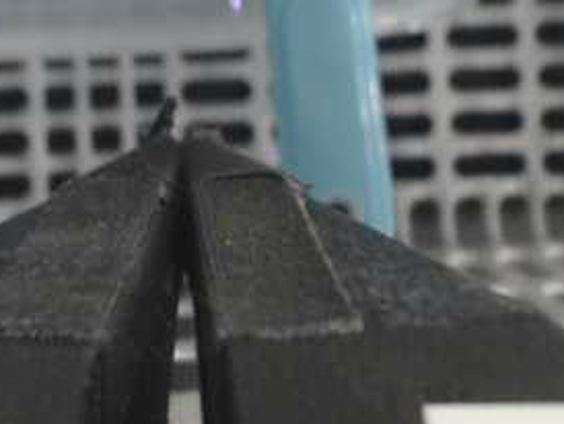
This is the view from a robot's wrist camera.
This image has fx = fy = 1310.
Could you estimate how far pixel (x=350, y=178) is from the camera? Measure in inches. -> 12.2 inches
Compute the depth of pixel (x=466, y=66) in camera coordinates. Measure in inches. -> 15.9 inches
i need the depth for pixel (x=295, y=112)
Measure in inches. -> 12.3 inches
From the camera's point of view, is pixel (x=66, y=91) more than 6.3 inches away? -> yes
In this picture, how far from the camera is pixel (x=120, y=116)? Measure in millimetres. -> 384 millimetres
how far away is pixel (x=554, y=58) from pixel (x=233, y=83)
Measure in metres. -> 0.100 metres
